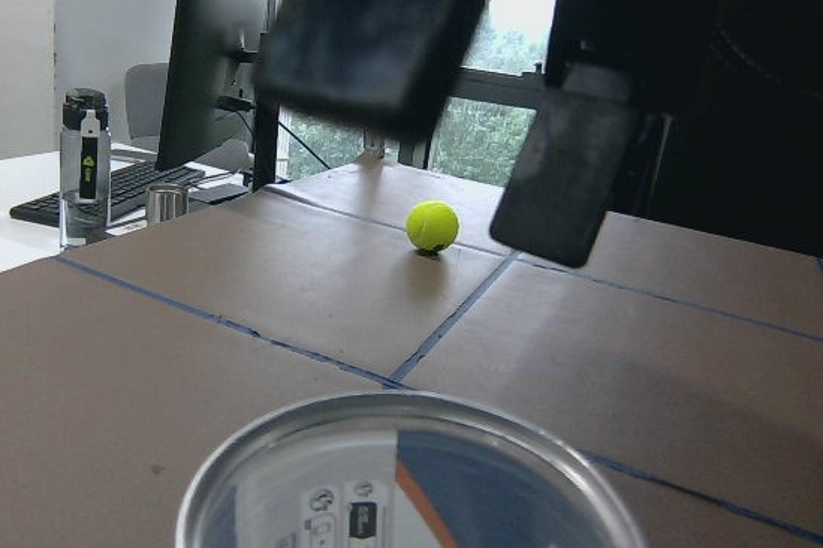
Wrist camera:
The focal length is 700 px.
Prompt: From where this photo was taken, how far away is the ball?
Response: 87.8 centimeters.

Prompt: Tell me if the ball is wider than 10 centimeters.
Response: No.

